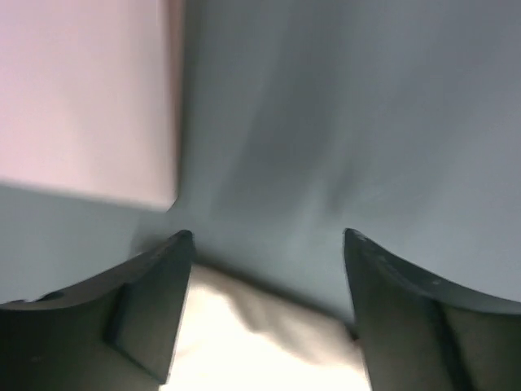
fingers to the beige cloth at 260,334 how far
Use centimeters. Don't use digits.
Seven centimetres.
